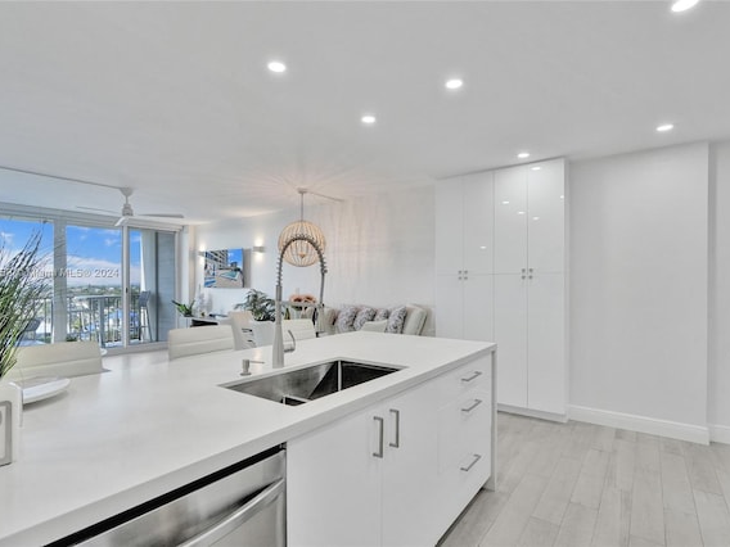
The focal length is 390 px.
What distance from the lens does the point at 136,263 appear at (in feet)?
23.6

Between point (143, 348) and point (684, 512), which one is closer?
point (684, 512)

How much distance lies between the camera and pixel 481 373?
7.13ft

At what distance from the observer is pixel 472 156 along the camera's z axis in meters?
3.55

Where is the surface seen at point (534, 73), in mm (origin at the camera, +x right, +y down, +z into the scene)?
(943, -1115, 2152)

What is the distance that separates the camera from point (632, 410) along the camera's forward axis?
11.3 feet

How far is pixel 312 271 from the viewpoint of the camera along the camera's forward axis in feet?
20.2

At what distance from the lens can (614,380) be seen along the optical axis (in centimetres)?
353

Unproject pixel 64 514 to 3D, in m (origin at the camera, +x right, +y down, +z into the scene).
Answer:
(-0.49, 0.39, 0.62)

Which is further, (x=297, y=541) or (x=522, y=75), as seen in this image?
(x=522, y=75)

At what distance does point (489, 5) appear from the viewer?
1.63 meters

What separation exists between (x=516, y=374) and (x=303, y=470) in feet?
10.5

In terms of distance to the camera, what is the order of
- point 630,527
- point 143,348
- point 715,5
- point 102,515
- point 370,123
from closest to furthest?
point 102,515 → point 715,5 → point 630,527 → point 370,123 → point 143,348

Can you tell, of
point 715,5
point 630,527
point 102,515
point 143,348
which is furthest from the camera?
point 143,348

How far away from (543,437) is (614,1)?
3.01 m

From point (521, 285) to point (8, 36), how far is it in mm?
3955

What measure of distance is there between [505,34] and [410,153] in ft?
5.66

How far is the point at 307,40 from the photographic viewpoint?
187cm

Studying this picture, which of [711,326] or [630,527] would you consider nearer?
[630,527]

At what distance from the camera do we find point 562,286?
3.53 meters

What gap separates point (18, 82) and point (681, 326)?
5.05 meters

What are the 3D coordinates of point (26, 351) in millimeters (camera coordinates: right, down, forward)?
(-1608, 369, 1832)

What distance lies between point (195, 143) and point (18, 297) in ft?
8.85
